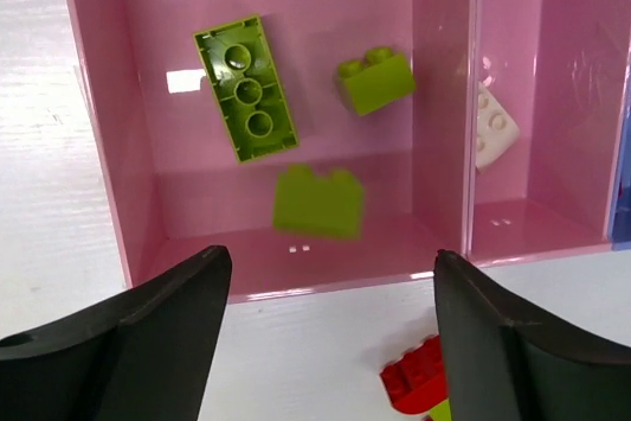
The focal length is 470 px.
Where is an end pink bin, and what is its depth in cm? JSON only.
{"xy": [516, 5], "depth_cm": 25.2}
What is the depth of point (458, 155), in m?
0.207
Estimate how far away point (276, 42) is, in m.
0.236
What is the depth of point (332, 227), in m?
0.246
